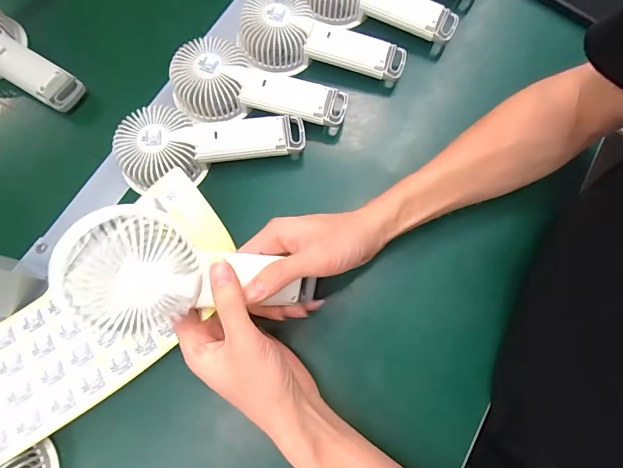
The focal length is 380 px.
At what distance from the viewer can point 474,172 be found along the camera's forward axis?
326mm

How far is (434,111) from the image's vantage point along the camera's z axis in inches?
16.64

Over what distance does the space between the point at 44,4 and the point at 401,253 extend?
1.843 ft

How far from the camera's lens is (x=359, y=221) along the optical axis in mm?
295

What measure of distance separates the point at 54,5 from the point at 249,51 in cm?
31.7

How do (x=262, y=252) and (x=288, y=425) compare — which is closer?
(x=288, y=425)

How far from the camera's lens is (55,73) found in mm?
383

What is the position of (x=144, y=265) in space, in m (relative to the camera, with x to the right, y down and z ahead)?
(-0.104, 0.019, 0.233)

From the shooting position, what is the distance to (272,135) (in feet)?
1.189

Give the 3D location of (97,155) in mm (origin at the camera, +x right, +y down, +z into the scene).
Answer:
(-242, -89, 424)

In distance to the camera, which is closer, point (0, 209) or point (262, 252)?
point (262, 252)

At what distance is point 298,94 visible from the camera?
1.218 ft

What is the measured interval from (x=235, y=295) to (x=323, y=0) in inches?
13.28

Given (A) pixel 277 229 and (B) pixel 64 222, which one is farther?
(B) pixel 64 222

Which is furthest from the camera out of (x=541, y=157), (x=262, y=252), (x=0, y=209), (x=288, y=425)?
(x=0, y=209)

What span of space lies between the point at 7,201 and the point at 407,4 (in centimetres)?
46.9

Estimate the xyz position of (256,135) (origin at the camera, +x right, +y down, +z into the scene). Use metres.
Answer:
(-0.054, -0.095, 0.363)

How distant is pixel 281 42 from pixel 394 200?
209 millimetres

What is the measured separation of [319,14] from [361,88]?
0.309 feet

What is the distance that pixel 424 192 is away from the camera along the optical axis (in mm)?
316

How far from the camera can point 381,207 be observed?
310 millimetres

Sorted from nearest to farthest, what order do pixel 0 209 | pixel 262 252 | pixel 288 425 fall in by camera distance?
pixel 288 425 < pixel 262 252 < pixel 0 209

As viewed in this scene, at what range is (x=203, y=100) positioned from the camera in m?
0.369
